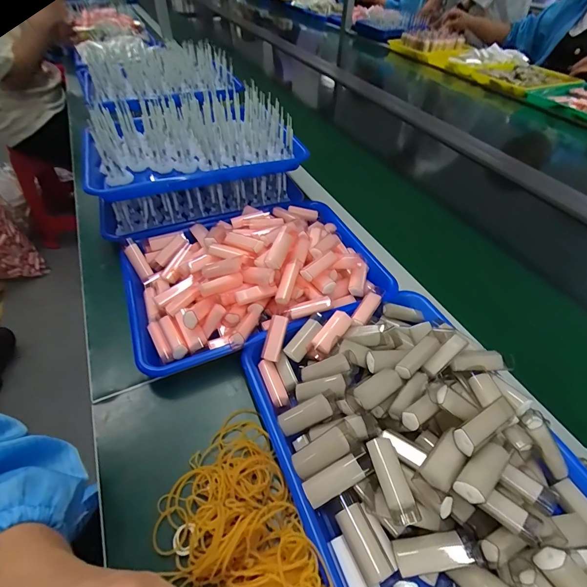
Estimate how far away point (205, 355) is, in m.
0.44
